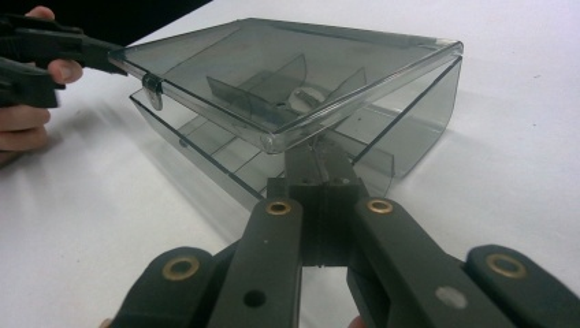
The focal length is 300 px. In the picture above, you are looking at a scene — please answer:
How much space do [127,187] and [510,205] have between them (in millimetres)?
232

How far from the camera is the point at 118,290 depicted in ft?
0.510

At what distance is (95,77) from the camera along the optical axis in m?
0.403

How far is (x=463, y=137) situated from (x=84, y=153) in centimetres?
30.0

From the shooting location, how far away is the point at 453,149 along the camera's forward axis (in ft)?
0.538

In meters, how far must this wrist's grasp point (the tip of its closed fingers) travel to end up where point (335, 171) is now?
0.026

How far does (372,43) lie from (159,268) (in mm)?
164

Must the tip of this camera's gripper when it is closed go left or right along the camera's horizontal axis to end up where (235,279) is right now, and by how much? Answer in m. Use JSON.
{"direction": "left", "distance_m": 0.018}

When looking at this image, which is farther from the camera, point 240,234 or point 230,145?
point 230,145

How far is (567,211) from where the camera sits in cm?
12.6

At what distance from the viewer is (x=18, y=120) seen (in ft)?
0.806

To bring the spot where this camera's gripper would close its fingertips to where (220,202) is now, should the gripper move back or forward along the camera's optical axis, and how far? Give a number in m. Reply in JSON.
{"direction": "forward", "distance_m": 0.069}

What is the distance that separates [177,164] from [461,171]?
0.185 metres

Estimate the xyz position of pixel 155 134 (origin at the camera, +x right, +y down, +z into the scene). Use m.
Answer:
(-0.116, -0.026, 0.258)

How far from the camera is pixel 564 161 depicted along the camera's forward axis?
0.142 meters

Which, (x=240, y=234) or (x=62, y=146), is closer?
(x=240, y=234)

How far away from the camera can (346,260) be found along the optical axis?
8.5 centimetres

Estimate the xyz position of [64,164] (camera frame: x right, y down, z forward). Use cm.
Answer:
(-19.8, 0.0, 26.1)

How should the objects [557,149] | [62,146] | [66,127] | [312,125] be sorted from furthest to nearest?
[66,127], [62,146], [557,149], [312,125]

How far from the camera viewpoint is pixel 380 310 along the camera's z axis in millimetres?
64

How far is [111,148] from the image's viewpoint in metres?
0.261

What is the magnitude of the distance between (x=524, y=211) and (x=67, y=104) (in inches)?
17.63

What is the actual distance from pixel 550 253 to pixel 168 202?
7.75 inches

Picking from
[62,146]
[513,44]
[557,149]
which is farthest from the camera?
[62,146]

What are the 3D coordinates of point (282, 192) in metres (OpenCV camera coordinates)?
(-0.002, 0.008, 0.089)

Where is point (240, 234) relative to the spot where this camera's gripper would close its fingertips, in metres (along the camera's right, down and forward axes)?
(-0.035, 0.030, 0.049)

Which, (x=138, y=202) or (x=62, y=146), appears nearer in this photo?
(x=138, y=202)
